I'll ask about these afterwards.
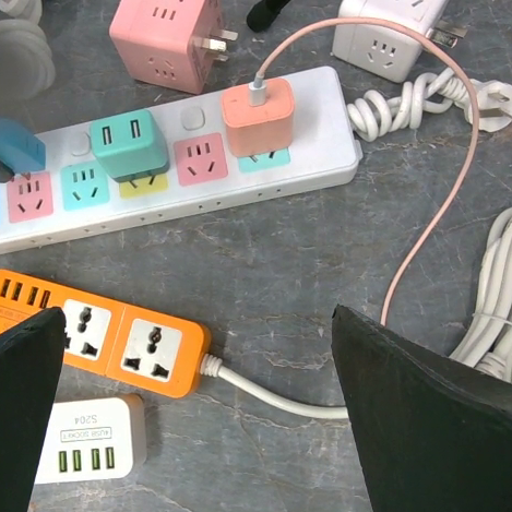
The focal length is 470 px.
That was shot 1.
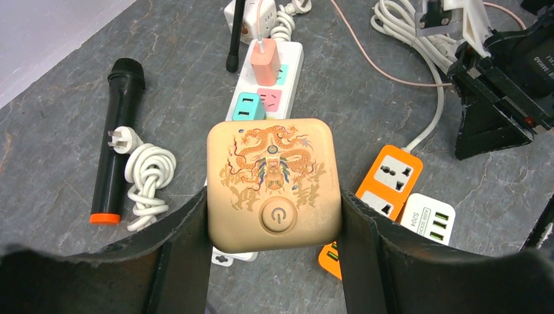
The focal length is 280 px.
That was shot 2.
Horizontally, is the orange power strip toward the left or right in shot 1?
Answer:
left
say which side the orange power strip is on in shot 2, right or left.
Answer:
right
